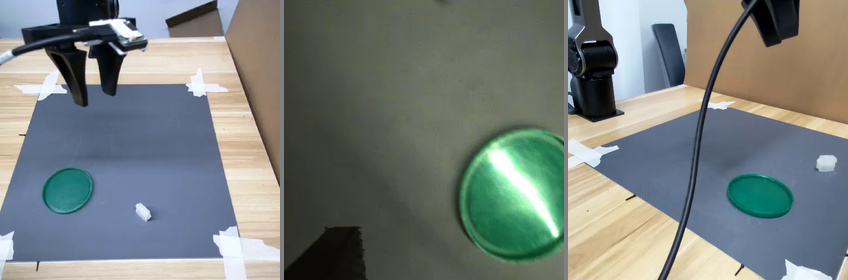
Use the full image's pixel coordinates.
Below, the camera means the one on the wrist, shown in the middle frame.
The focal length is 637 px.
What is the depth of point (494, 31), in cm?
31.2
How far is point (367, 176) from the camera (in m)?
0.311
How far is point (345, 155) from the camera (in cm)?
30.6
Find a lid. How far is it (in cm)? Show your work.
Location: (522, 192)
Edge pixels: (523, 127), (523, 261)
Size in pixels = 261 - 127 = 134 px
Real size: about 7.0 cm
Distance from the camera = focal length * real size / size in pixels = 637 * 7.0 / 134 = 33.3 cm
